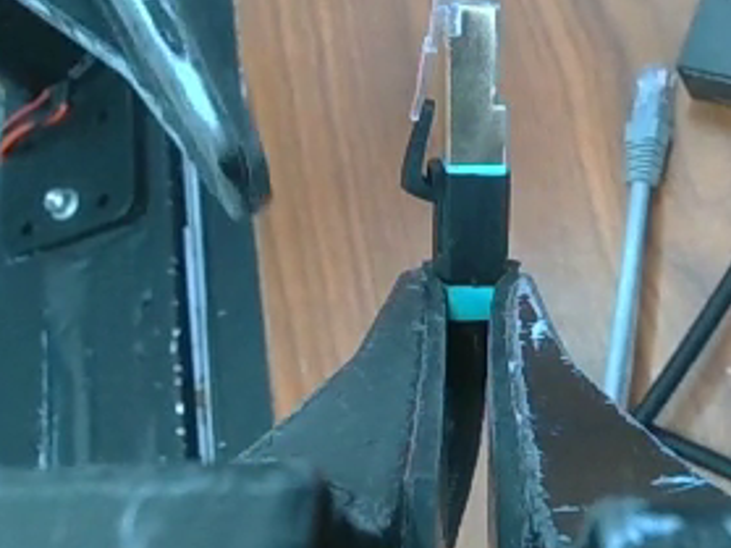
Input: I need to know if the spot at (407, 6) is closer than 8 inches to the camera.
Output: Nope.
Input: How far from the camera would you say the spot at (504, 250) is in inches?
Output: 5.4 inches.
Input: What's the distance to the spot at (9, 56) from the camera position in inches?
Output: 17.3 inches.
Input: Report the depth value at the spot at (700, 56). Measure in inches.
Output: 12.3 inches.
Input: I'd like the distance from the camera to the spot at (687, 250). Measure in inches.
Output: 12.8 inches.
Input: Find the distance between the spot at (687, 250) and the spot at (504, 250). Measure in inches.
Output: 8.2 inches.
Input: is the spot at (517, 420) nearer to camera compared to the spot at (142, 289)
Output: Yep.
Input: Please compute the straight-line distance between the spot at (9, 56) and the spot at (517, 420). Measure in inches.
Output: 15.5 inches.
